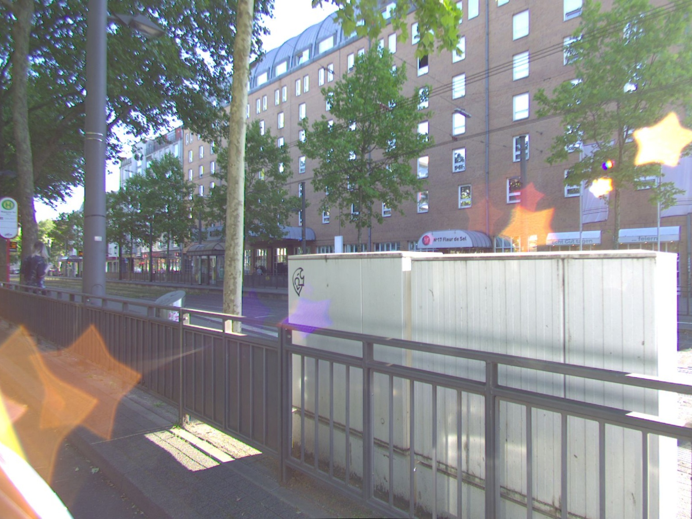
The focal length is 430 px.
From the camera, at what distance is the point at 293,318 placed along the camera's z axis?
47.0 feet

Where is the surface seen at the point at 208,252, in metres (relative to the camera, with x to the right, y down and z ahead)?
(-9.66, -0.49, 30.90)

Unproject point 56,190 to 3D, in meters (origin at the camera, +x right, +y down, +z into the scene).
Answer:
(-26.44, -6.09, 40.72)

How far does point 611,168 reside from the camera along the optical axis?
535 inches

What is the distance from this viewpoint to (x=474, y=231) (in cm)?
3129

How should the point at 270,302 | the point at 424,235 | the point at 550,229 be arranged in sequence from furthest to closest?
the point at 424,235
the point at 550,229
the point at 270,302

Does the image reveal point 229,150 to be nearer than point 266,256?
Yes

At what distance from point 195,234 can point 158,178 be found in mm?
5898

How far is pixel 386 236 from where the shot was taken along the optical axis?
37380 mm

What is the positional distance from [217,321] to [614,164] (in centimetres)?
1172

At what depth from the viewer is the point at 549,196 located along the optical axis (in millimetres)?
27419

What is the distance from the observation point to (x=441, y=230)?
109 feet

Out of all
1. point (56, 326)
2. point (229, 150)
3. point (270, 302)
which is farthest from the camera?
point (270, 302)

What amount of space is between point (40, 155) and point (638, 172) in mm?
23610

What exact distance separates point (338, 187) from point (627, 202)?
1678cm

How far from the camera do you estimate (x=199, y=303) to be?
67.6 feet

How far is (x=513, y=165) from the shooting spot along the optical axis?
95.9 feet

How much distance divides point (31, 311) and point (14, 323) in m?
1.67

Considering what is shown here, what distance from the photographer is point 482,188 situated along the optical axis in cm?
3088

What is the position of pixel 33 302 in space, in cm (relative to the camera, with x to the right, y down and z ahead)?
(-564, 75, 805)

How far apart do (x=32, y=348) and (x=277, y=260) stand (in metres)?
42.2

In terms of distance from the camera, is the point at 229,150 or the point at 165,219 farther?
the point at 165,219

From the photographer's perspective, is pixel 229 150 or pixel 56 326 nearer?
pixel 229 150
